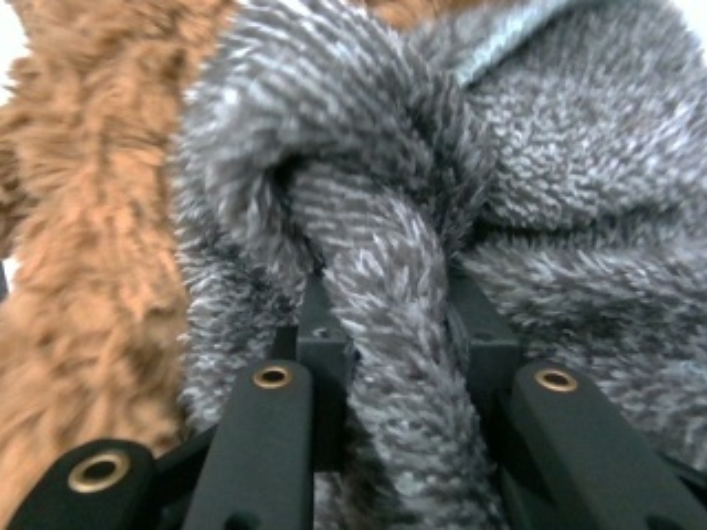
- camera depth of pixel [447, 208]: 9.6 centimetres
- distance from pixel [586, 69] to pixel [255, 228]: 9.0 centimetres
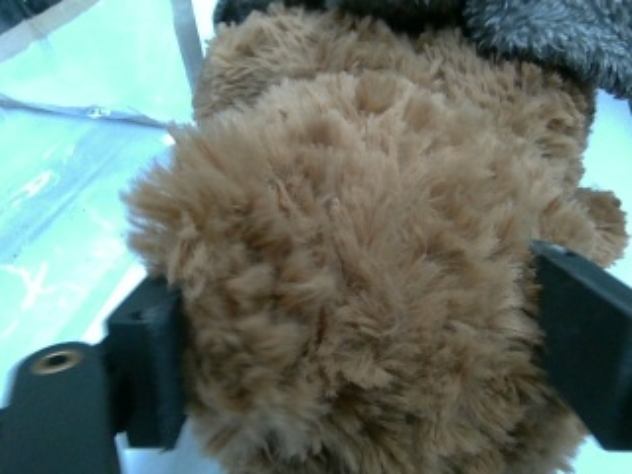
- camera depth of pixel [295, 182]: 8.1 centimetres
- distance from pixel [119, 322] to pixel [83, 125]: 29.0 centimetres
